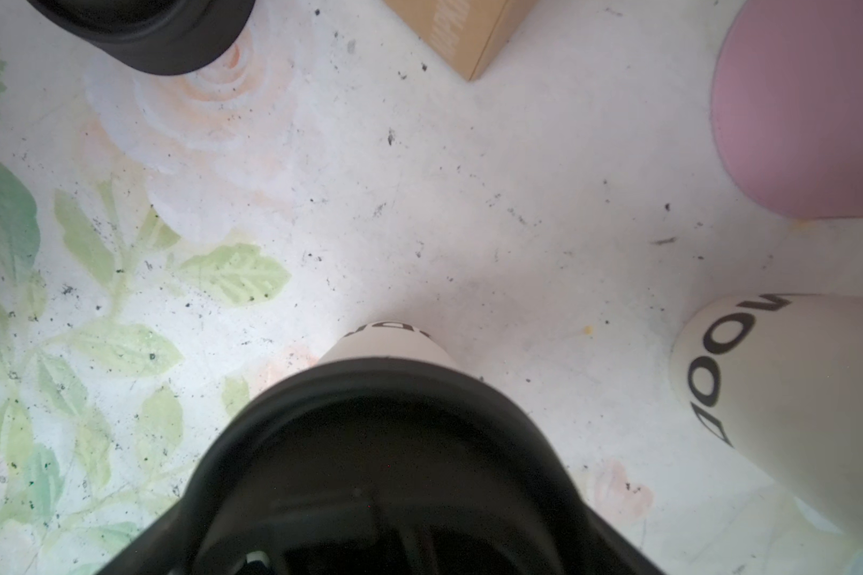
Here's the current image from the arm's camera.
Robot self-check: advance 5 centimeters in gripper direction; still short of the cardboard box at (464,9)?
yep
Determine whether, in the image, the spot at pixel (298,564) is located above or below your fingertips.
below
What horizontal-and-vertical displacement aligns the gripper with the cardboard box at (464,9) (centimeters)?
right by 2.7 centimeters, up by 11.5 centimeters
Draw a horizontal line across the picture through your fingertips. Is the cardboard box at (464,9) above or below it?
above
